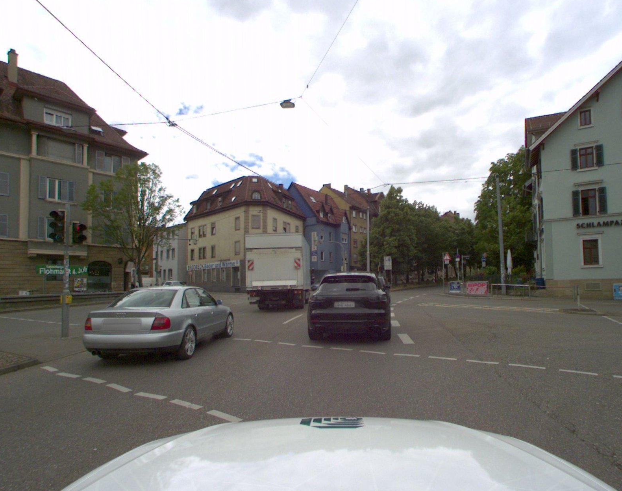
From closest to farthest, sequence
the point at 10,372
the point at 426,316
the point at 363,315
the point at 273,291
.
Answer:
1. the point at 10,372
2. the point at 363,315
3. the point at 426,316
4. the point at 273,291

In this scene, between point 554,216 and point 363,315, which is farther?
point 554,216

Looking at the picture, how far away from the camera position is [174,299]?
715 centimetres

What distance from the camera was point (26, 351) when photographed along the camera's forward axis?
788cm

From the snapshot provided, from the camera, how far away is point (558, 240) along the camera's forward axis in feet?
88.7

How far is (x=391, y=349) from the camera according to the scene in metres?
7.69

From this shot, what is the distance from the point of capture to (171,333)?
21.7ft

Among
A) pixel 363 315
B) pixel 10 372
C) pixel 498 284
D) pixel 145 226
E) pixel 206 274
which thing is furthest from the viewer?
pixel 206 274

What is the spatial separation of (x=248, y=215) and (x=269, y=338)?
41281 millimetres

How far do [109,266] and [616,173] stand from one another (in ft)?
146

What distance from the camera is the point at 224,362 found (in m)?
6.77

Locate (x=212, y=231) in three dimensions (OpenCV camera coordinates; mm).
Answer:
(-13870, -1793, 55266)

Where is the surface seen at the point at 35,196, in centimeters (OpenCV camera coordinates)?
(-2175, -371, 3150)

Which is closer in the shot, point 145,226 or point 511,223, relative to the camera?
point 145,226

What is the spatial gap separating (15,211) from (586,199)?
44.0 metres

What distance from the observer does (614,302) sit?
21438 mm

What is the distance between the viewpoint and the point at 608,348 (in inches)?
295

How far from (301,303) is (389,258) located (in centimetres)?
2895

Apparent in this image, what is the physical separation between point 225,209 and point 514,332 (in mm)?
46515

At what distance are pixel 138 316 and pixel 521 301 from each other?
23.8 m

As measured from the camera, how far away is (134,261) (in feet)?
102

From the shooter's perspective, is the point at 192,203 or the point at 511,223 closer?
the point at 511,223

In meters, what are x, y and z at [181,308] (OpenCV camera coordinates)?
(-2.40, 1.17, 7.17)
